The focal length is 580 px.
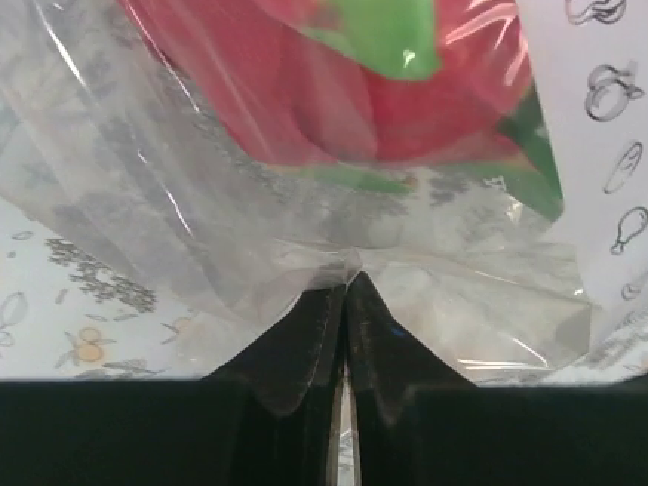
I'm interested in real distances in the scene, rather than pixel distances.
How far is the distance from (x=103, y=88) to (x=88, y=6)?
0.027 meters

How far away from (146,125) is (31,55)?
41 millimetres

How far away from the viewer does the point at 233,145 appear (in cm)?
20.7

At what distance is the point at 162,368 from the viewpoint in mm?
273

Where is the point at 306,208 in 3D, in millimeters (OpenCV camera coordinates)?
(-7, -13, 222)

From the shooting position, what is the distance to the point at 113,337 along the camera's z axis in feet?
0.856

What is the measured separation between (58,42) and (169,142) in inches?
1.85

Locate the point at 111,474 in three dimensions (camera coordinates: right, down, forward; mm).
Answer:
(-11, 12, 32)

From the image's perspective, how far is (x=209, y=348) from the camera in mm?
267

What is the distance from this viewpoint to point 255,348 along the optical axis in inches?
3.65

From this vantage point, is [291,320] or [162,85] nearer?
[291,320]

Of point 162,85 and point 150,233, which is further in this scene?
point 150,233

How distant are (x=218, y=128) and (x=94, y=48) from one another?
0.153 ft

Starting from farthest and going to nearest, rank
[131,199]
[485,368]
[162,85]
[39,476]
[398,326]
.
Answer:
[485,368], [131,199], [162,85], [398,326], [39,476]

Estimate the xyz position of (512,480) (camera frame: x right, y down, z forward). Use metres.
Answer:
(0.010, 0.012, 0.031)

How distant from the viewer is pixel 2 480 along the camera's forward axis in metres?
0.032

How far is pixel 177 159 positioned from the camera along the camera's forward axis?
211mm

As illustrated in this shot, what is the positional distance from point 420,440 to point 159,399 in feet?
0.050

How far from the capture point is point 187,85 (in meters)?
0.193

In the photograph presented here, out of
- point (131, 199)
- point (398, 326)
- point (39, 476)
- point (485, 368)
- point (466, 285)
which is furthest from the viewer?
point (485, 368)

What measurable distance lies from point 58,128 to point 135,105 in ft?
0.095

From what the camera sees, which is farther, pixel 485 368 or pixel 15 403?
pixel 485 368

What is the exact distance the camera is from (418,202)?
222mm
